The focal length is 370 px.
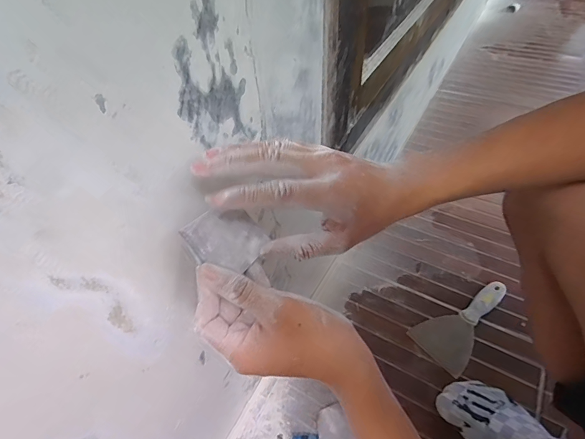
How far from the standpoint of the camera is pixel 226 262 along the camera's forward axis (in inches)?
10.75

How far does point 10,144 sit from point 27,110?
18 millimetres

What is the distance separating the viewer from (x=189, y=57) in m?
0.24

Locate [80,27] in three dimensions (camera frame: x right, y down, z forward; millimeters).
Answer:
(-104, -94, 170)

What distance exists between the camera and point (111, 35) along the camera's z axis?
0.19 metres

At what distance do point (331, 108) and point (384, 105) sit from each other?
28.4 centimetres

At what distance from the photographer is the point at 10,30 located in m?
0.14

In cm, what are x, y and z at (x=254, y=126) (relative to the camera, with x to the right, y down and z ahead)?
(-3.6, -8.7, 34.0)

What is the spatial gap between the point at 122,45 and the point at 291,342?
8.21 inches

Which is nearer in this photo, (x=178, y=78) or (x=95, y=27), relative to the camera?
(x=95, y=27)

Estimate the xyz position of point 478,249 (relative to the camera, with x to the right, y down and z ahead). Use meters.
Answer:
(0.387, 0.062, 0.811)

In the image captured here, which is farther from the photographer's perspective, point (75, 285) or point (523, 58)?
point (523, 58)

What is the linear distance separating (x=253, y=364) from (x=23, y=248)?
15.8 centimetres

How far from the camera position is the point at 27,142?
0.17 meters

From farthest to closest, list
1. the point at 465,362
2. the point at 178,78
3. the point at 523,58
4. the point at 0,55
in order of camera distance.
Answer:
1. the point at 523,58
2. the point at 465,362
3. the point at 178,78
4. the point at 0,55

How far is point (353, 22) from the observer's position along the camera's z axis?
1.512 feet

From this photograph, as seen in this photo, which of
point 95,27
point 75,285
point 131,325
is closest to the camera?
point 95,27

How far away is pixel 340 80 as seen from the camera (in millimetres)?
485

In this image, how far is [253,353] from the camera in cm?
24.7

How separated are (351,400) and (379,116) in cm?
59.2

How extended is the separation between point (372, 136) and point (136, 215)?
0.58m

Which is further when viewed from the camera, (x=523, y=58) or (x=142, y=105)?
(x=523, y=58)

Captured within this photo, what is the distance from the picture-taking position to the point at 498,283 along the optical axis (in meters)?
0.73
